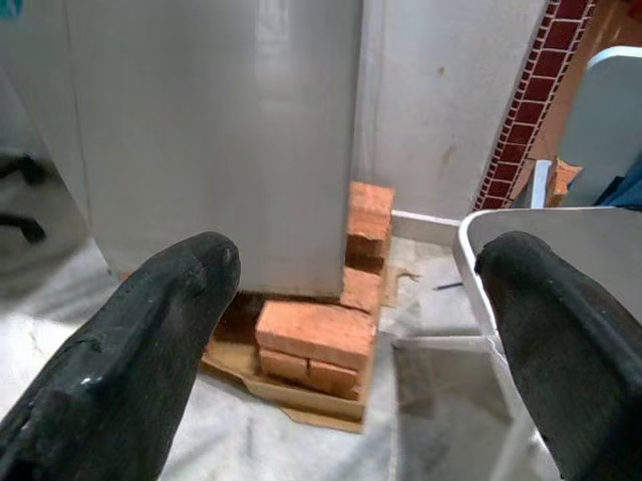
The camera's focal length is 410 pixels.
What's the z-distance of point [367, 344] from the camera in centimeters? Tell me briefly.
Roughly 71.3 cm from the viewpoint.
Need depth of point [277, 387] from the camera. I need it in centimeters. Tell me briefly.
Approximately 78.9 cm.
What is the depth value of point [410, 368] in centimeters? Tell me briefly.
Estimated at 87.7 cm.
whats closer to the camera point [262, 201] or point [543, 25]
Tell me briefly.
Point [262, 201] is closer to the camera.
